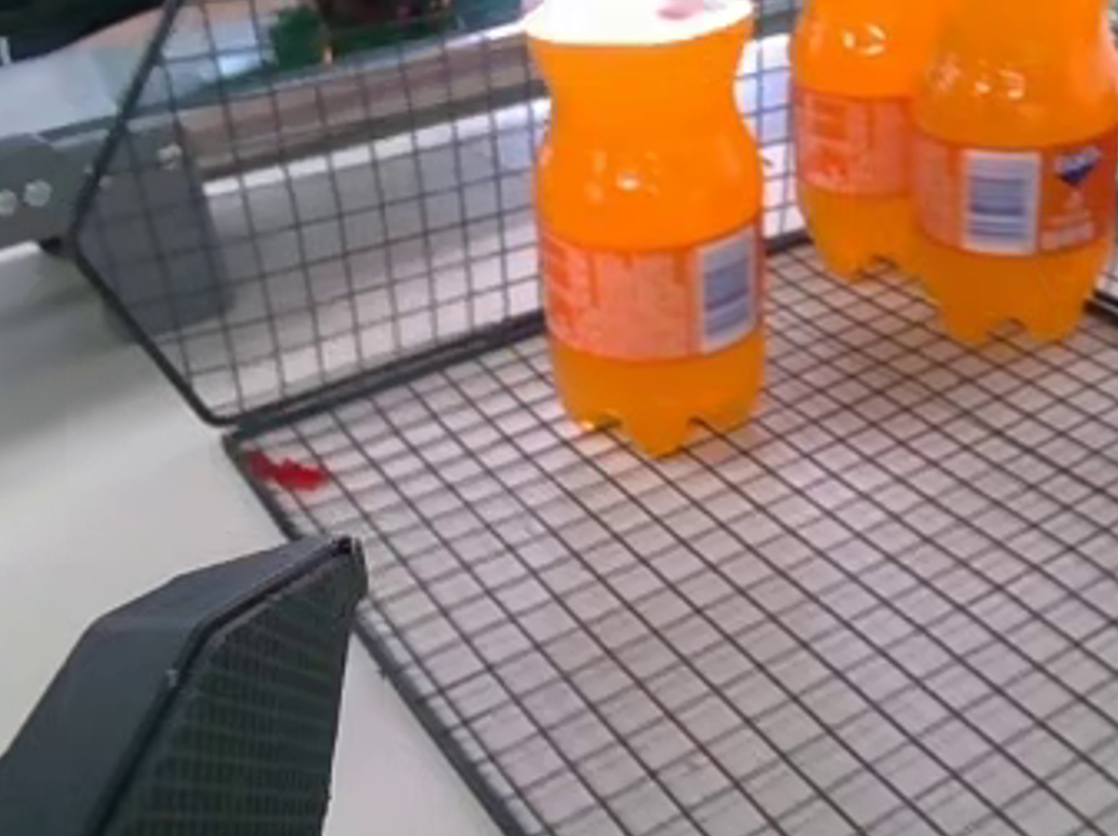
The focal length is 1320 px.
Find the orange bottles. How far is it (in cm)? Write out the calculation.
Pixel: (648, 177)
Opposite edges: (542, 140), (751, 131)
Size in the image = √((751 − 542)² + (140 − 131)²) = 209 px
Real size ≈ 5.4 cm
Depth = focal length × real size / size in the image = 1320 × 5.4 / 209 = 34.1 cm
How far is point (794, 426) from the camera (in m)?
0.387
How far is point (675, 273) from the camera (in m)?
0.340
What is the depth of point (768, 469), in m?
0.369
